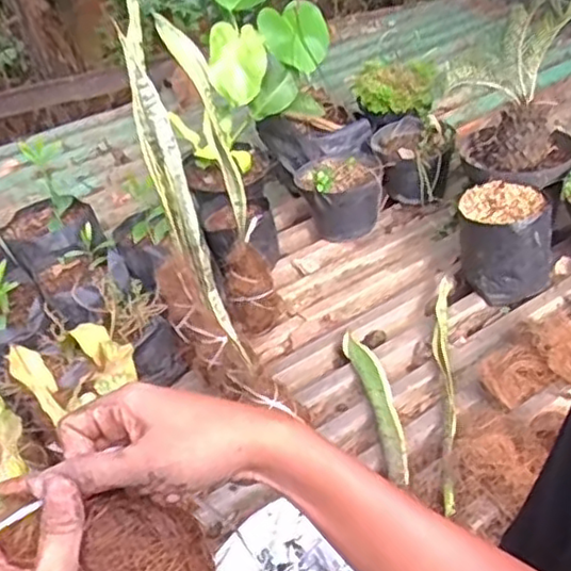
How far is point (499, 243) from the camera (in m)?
1.151
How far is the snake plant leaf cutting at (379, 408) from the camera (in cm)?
107.1
